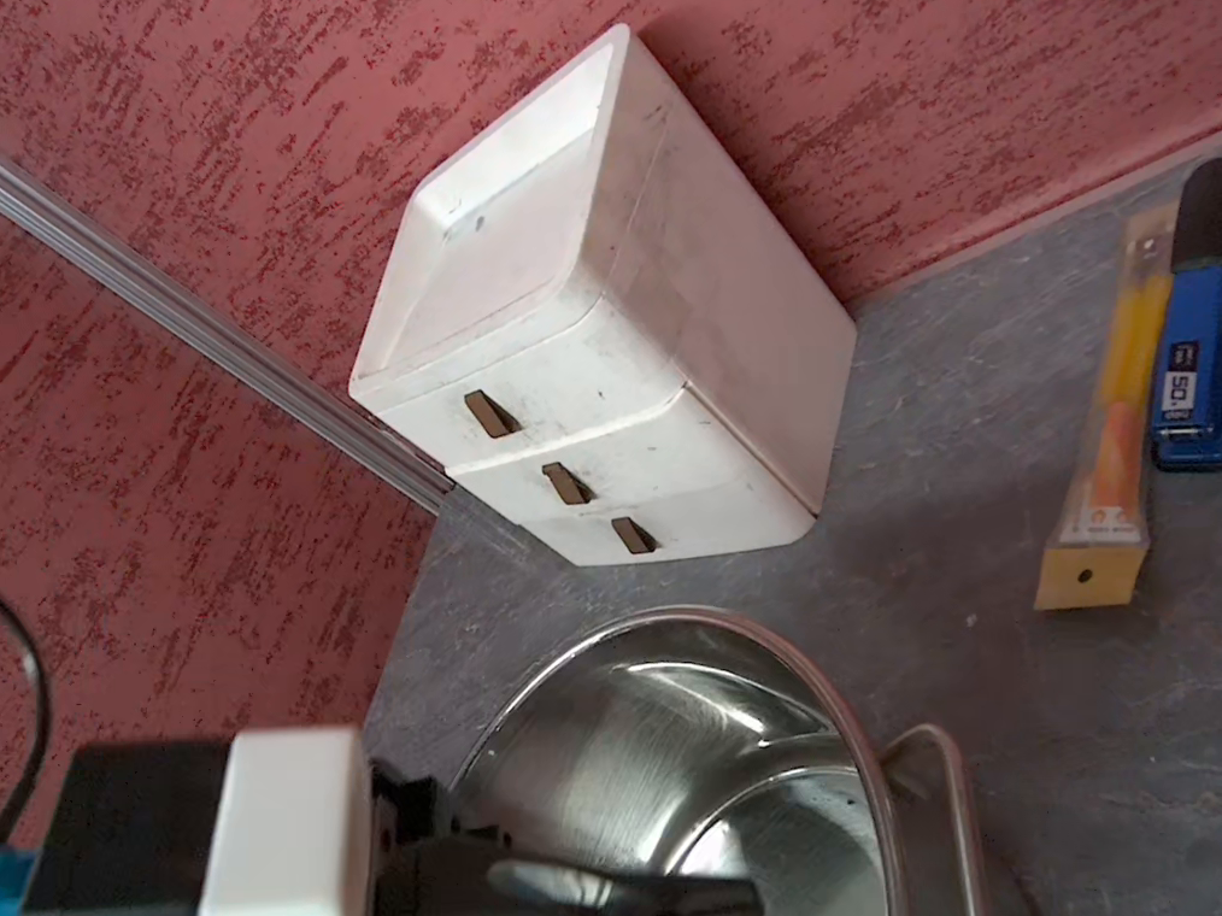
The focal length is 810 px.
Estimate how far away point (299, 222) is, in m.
0.75
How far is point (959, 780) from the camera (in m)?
0.25
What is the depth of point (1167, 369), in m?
0.41
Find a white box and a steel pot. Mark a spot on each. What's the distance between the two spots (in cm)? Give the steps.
White box: pixel (605, 291), depth ≈ 45.0 cm
Steel pot: pixel (677, 752), depth ≈ 46.5 cm
Gap in the image plane ≈ 24.6 cm
Depth gap = 46.5 - 45.0 = 1.5 cm
Distance = √(gap in the image plane² + depth gap²) = √(24.6² + 1.5²) = 24.6 cm
